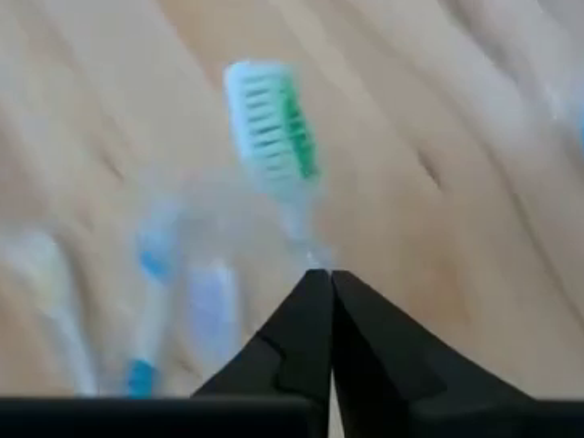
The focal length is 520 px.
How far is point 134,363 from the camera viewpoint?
21.0 cm

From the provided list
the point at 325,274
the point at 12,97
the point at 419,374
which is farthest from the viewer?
the point at 12,97

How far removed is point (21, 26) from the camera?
22.6cm

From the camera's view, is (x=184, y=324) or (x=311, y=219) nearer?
(x=311, y=219)

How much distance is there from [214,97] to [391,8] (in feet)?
0.23

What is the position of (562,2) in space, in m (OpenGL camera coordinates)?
(0.079, 0.063, -0.151)

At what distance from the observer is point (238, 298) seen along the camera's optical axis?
0.19 meters

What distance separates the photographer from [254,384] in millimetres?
62

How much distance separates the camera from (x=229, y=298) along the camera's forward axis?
19.2 cm

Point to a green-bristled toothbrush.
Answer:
(274, 128)

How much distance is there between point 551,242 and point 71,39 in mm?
199

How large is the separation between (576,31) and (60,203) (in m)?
0.20

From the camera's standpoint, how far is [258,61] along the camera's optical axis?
186 mm

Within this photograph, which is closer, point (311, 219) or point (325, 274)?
point (325, 274)

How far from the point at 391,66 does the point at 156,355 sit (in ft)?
0.46

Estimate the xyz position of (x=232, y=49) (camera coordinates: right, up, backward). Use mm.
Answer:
(-22, 62, -189)

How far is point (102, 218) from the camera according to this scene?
21.6 cm

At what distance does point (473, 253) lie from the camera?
0.538 feet
